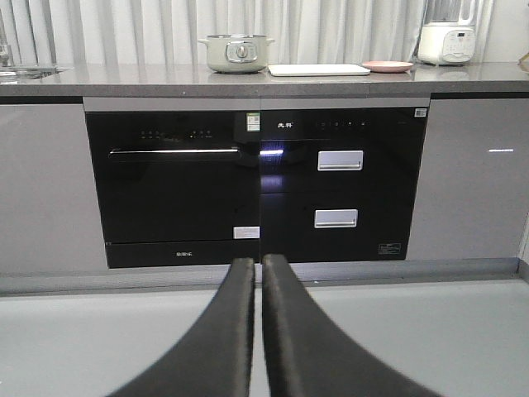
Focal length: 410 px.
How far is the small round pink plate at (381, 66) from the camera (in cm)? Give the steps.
Real size ≈ 17.9 cm
Opposite edges: (363, 66), (411, 66)
Apparent size = 411 - 363 = 48 px
Depth = focal length · real size / apparent size = 410 · 17.9 / 48 = 152.9 cm
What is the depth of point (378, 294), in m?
1.625
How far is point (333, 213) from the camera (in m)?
1.571
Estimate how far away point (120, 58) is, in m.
1.928
